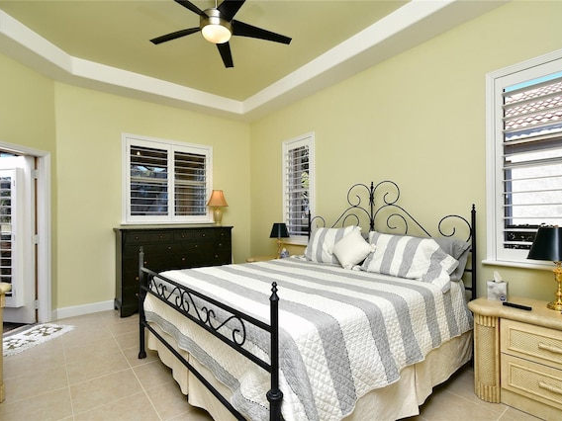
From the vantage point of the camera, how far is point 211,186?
5.09 m

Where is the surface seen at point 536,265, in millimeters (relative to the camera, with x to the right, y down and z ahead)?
(1914, 412, 2310)

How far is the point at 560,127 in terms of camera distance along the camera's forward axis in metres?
2.28

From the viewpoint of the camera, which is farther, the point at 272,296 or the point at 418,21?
the point at 418,21

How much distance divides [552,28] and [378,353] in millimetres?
2658

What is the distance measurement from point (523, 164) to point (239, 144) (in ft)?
13.5

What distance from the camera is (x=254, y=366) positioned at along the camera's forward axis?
1.42 m

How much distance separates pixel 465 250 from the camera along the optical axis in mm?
2579

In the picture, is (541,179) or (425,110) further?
(425,110)

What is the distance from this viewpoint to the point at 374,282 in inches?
92.4

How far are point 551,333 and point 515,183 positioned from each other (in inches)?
46.1

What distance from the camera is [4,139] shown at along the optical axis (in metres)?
3.09

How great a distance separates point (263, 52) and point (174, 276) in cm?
271

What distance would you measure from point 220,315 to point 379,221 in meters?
2.29

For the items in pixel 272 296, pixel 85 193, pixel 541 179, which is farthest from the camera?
pixel 85 193

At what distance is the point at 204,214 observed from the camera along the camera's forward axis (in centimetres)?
502

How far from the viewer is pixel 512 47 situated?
2476 millimetres

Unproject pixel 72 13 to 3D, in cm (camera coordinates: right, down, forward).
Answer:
(-197, -186, 284)

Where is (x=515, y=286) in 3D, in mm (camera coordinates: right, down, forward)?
(1861, 601, 2442)

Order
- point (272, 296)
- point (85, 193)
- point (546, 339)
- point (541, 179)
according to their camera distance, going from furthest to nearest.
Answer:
1. point (85, 193)
2. point (541, 179)
3. point (546, 339)
4. point (272, 296)

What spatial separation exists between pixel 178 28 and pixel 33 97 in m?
1.92

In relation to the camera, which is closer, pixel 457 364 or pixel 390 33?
pixel 457 364

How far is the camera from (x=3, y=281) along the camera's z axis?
3594 mm
